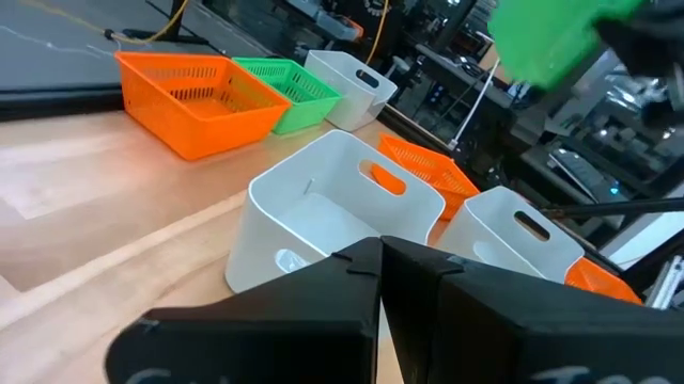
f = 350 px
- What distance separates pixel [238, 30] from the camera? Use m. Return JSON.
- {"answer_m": 3.344}
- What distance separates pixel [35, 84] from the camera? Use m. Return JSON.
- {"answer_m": 0.312}
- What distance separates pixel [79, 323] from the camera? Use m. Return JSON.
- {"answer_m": 0.197}
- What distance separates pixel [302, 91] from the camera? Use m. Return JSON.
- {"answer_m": 0.576}
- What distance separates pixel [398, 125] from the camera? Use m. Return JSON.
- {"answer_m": 0.784}
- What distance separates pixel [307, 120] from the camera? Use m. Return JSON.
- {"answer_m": 0.515}
